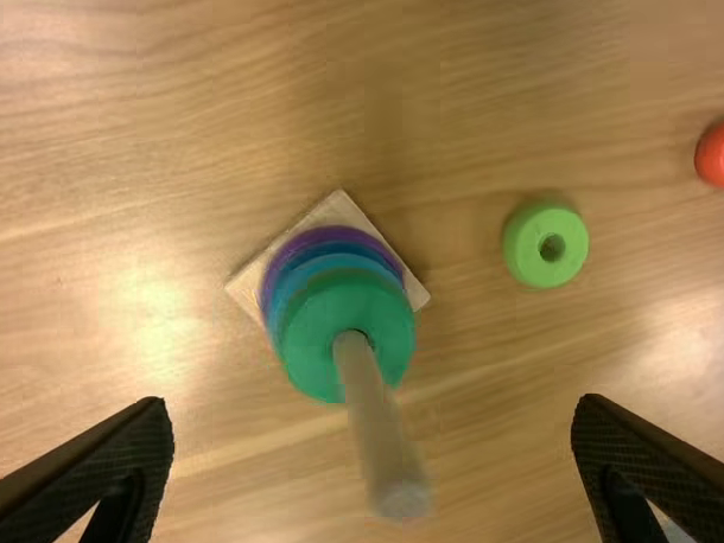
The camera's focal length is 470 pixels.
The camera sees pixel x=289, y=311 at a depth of 0.184 metres.
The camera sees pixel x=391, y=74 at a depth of 0.256 metres.
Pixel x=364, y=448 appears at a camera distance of 0.115 metres.
